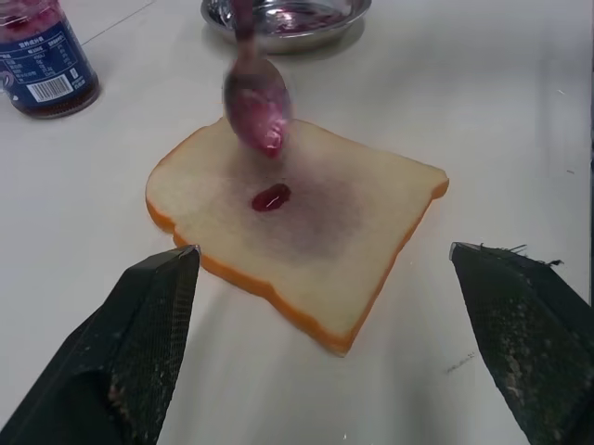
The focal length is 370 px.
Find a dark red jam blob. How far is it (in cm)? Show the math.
Location: (270, 198)
Endpoints: (254, 209), (288, 189)
Span in pixels = sqrt((288 - 254)^2 + (209 - 189)^2) = 39 px
Actual span ≈ 2.0 cm
Distance from the camera = focal length * actual span / span in pixels = 370 * 2.0 / 39 = 19.0 cm
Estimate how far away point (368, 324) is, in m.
0.148
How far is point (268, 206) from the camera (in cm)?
17.6
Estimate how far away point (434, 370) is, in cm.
13.5
